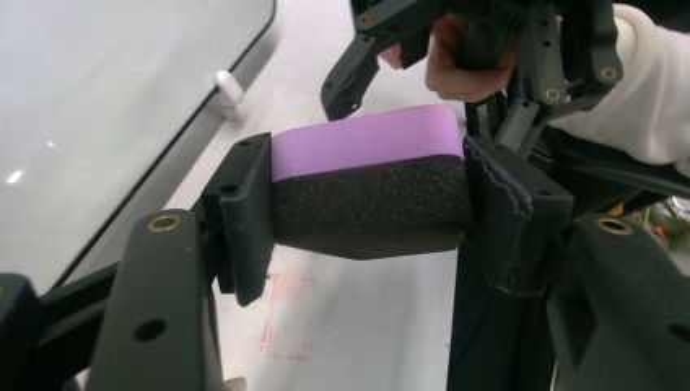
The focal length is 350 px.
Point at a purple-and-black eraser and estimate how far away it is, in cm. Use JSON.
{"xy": [394, 219], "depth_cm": 9.1}
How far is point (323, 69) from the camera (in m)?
0.316
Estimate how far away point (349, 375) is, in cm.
19.0
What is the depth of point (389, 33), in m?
0.168
